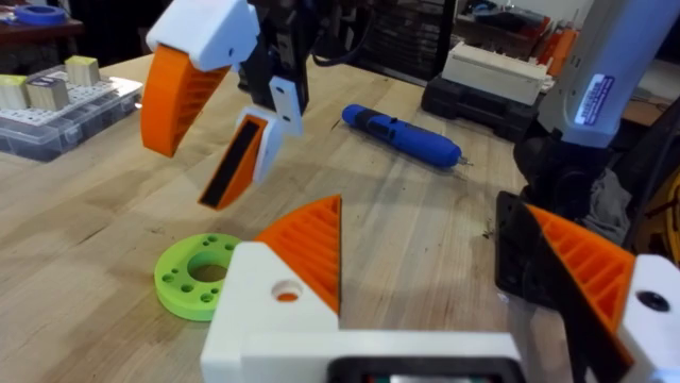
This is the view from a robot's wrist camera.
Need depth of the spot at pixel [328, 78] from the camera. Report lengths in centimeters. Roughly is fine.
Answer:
80
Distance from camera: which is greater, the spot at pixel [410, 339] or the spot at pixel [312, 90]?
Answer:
spot at pixel [312, 90]
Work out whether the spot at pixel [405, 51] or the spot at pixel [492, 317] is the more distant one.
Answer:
spot at pixel [405, 51]
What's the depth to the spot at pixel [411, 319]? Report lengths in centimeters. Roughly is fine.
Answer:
34
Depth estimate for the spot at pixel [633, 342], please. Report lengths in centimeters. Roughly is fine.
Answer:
9
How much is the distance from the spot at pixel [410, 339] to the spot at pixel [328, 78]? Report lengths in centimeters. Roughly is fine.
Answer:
76
